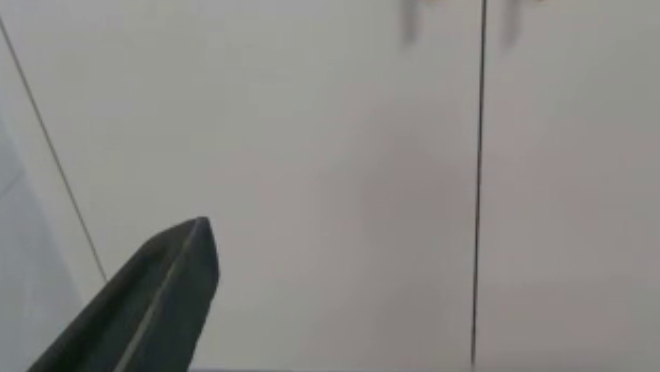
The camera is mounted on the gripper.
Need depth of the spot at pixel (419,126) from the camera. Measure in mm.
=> 620
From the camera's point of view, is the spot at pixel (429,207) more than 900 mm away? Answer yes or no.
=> No.
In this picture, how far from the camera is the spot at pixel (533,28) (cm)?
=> 55.3
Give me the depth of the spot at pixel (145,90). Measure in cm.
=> 63.6
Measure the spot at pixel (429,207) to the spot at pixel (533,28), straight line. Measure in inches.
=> 7.9
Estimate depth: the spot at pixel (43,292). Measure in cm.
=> 71.5
